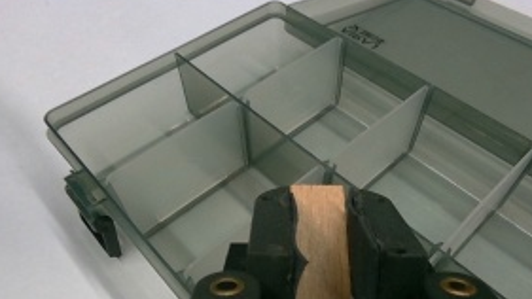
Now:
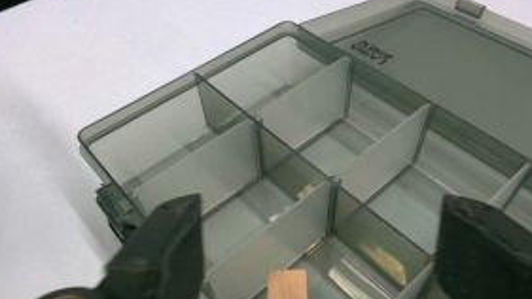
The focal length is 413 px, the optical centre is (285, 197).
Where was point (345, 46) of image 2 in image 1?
[336, 29]
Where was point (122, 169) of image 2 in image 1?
[94, 155]
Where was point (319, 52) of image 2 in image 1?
[308, 34]
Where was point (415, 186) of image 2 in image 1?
[411, 176]
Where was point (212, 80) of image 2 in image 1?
[195, 61]
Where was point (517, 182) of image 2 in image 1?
[521, 169]
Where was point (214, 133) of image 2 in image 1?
[197, 118]
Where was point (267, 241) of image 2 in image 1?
hidden
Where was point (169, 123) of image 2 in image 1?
[147, 108]
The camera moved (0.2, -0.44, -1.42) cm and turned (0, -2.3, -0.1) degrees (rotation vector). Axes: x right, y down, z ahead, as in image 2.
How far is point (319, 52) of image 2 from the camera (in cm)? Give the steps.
Same point in image 1: (308, 34)
Lens distortion: small
With the camera's turn undone = (308, 34) rotated by (0, 2.3, 0.1) degrees = (325, 34)
Disparity in y = 34 − 52 = -18 px
Pixels from centre = 34 − 197 = -163 px
Depth = (focal length × move down − pixels from centre × move ahead) / disparity = (413 × (-0.44) − (-163) × (-1.42)) / (-18) = (-181.72 − 231.46) / (-18) = -413.18 / (-18) = 23.0 cm
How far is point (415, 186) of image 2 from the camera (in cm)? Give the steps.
Same point in image 1: (411, 176)
Lens distortion: small
With the camera's turn undone = (411, 176) rotated by (0, 2.3, 0.1) degrees = (429, 176)
Disparity in x = 429 − 415 = 14 px
Pixels from centre = 429 − 285 = 144 px
Depth = (focal length × move right − pixels from centre × move ahead) / disparity = (413 × 0.2 − 144 × (-1.42)) / 14 = (82.6 − (-204.48)) / 14 = 287.08 / 14 = 20.5 cm
